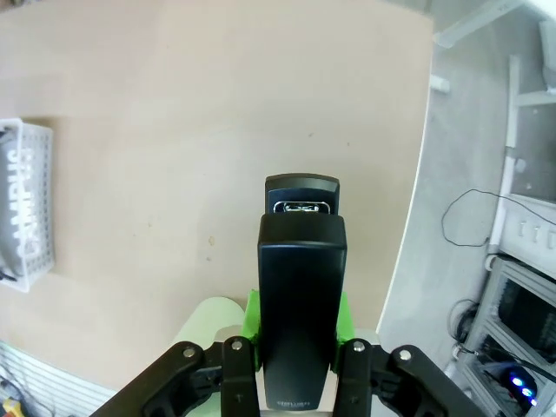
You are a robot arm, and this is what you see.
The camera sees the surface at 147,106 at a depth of 327mm.
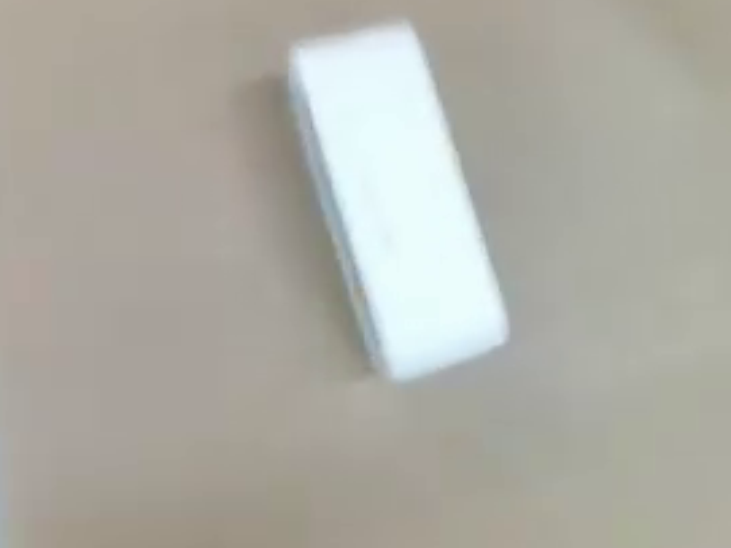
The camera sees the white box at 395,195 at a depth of 372mm.
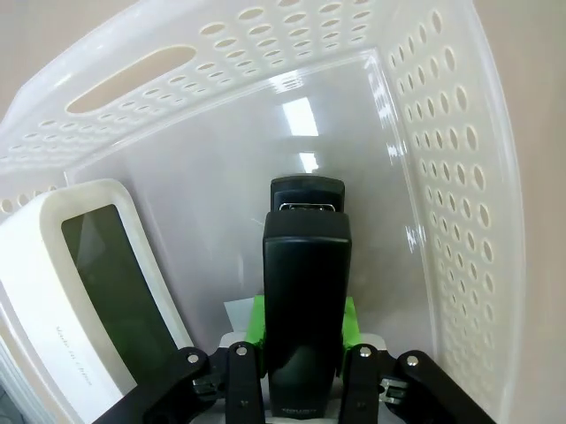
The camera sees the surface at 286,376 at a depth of 109mm.
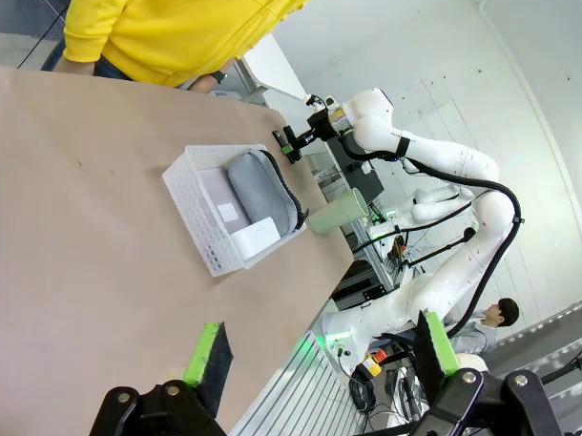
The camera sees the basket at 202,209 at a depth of 526mm.
